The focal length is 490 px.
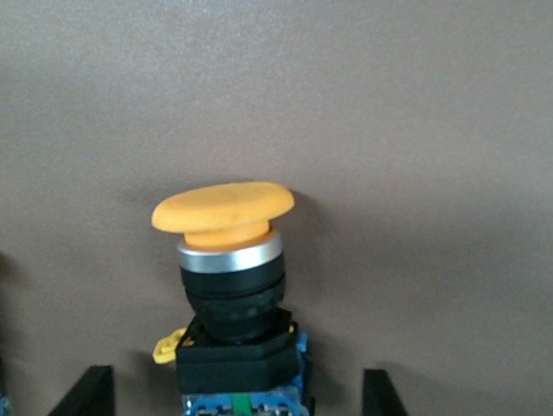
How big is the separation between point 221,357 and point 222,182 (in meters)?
0.053

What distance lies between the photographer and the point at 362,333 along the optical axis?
157mm

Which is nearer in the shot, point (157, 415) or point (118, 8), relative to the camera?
point (118, 8)

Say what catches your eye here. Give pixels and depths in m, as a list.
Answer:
- yellow button (231,320): 0.133 m

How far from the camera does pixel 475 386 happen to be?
0.513 ft

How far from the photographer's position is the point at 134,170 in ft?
0.511

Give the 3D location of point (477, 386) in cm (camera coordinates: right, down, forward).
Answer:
(6.5, 5.7, 15.6)

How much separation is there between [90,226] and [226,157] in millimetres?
51

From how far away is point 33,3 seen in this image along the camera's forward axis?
150 mm

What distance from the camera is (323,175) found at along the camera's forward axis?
150 millimetres

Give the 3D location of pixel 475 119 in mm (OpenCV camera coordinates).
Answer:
(59, -26, 143)

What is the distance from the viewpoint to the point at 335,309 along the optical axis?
0.157 m

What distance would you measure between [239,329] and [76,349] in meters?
0.070

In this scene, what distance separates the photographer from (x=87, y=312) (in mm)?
166

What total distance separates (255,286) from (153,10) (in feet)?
0.289

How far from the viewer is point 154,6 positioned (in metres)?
0.147

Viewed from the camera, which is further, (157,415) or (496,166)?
(157,415)
